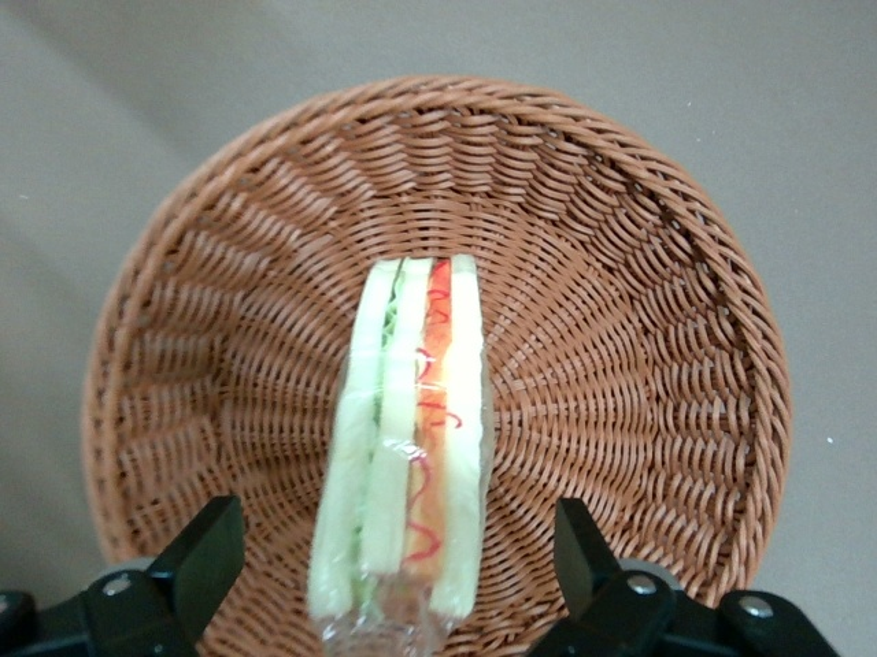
Q: Distance and direction, both horizontal and vertical, from the gripper's aim to the basket at pixel (644, 273)?
1. 10.8 centimeters left; 6.7 centimeters up 2. 10.8 centimeters left; 6.7 centimeters down 3. 10.8 centimeters right; 6.7 centimeters up 4. 10.8 centimeters right; 6.7 centimeters down
A: 3
Q: Along the line the hand is pointing, how far ahead of the fingertips does the basket at pixel (644, 273) lie?
1. 4.1 centimeters 2. 9.8 centimeters 3. 6.3 centimeters
A: 2
